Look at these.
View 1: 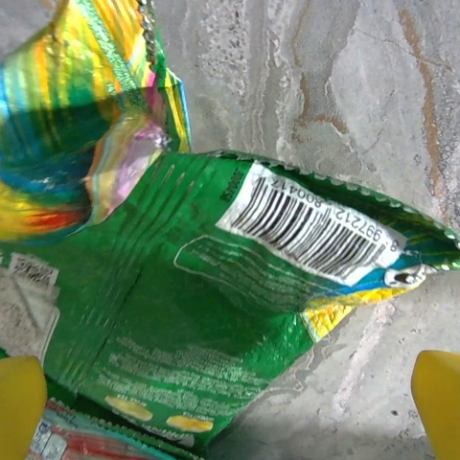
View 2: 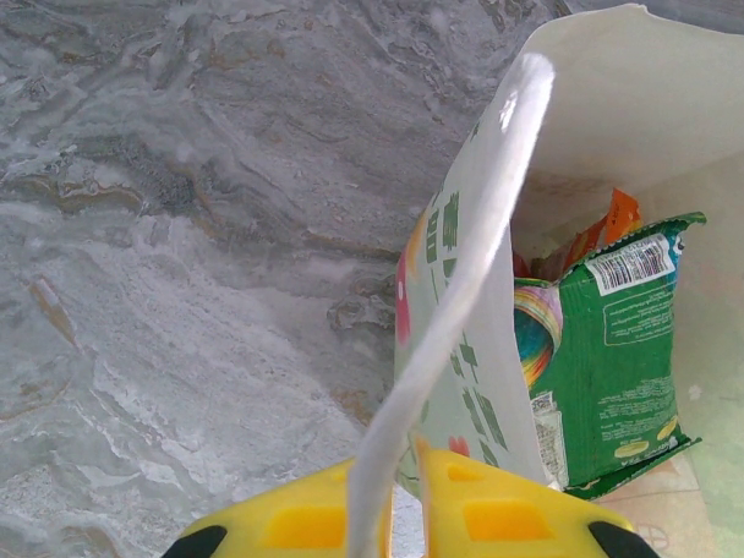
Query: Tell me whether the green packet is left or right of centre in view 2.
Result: right
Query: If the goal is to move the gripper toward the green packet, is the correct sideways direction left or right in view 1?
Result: left
